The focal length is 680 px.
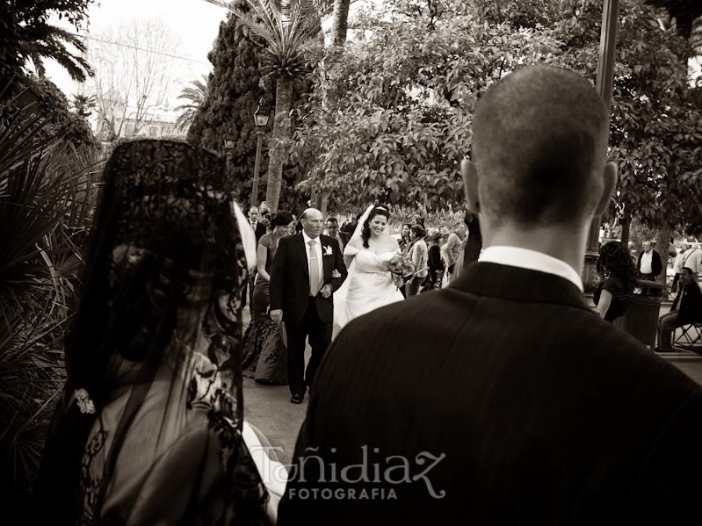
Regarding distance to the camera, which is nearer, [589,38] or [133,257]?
[133,257]

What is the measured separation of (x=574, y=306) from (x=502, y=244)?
0.61 ft

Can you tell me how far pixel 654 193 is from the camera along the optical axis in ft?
42.5

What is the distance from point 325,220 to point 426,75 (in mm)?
9664

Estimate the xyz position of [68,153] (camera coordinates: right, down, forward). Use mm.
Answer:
(-2032, -789, 4908)

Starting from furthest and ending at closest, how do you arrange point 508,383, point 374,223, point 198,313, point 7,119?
point 374,223, point 7,119, point 198,313, point 508,383

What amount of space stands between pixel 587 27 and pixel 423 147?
4431 millimetres

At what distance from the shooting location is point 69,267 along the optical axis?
385 centimetres

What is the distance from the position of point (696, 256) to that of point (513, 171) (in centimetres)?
1559

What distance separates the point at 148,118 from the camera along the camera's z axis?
31595 mm

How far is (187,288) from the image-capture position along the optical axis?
2.06 metres

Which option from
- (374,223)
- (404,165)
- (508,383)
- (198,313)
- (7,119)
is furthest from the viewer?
(404,165)

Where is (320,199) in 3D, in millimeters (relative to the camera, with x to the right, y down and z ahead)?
(-850, -1750, 18919)

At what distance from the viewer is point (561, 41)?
1313 cm

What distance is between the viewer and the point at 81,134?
13.8 metres

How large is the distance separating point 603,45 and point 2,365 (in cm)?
584

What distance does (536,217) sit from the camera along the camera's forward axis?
133 centimetres

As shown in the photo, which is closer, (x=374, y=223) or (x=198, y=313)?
(x=198, y=313)

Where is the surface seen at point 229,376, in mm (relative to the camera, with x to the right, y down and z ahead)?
(-363, 339, 2046)

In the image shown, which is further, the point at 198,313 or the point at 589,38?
the point at 589,38

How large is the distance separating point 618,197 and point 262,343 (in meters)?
7.71

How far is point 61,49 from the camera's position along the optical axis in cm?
2517

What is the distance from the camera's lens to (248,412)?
6.98m
